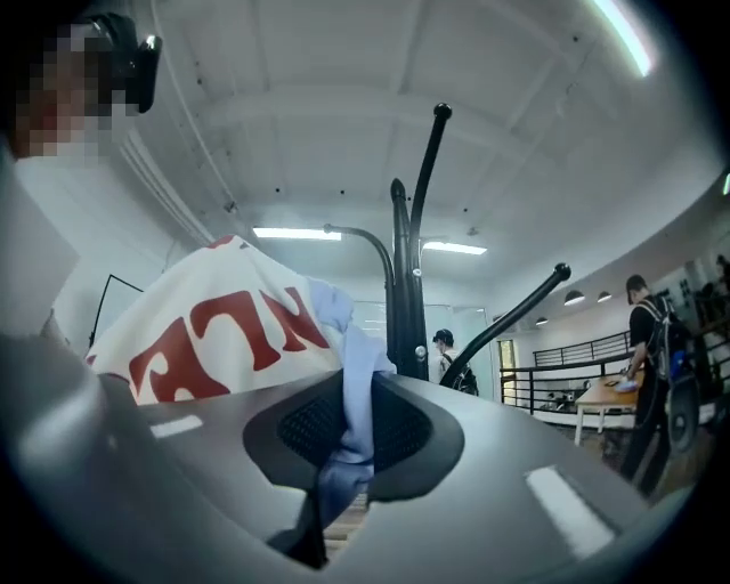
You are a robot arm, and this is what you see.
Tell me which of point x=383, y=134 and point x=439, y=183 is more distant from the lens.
point x=439, y=183
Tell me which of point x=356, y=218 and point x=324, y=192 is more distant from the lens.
point x=356, y=218
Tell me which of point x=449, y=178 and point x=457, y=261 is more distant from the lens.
point x=457, y=261
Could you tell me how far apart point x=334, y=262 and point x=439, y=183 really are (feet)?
about 7.4 ft
